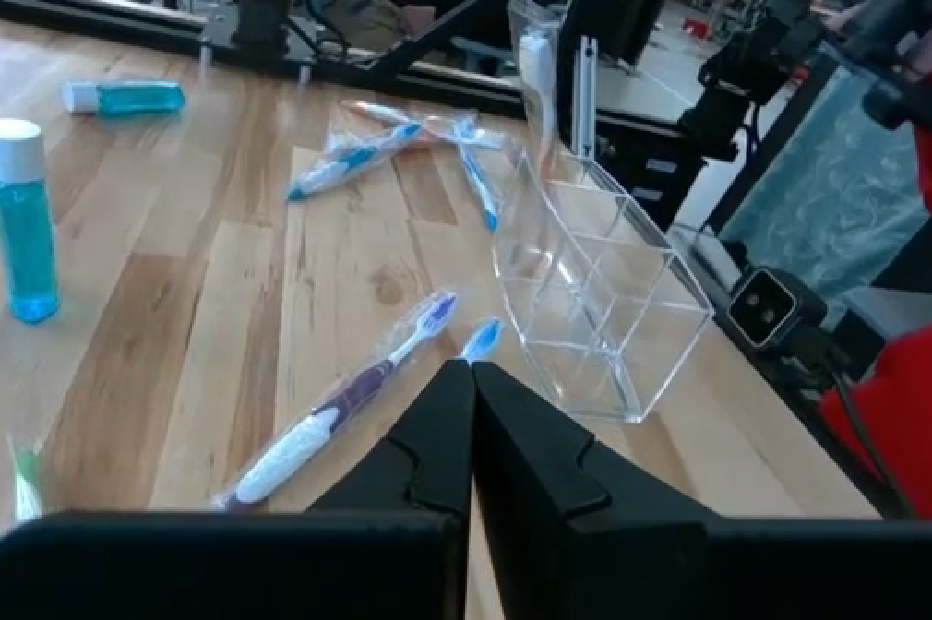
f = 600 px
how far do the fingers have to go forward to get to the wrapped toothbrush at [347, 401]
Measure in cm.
about 16.4 cm
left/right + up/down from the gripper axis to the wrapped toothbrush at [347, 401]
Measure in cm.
left: 4.4 cm, then down: 9.6 cm
